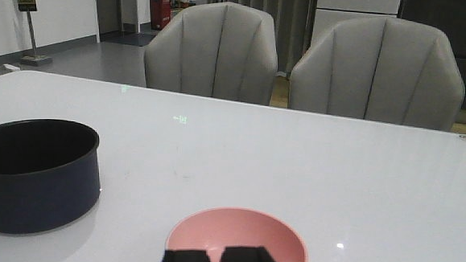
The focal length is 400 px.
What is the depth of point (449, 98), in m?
1.083
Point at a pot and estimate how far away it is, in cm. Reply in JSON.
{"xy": [16, 186], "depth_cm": 43.2}
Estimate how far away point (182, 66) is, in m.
1.460
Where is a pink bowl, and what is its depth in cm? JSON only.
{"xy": [212, 229], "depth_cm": 43.0}
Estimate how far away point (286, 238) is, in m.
0.404
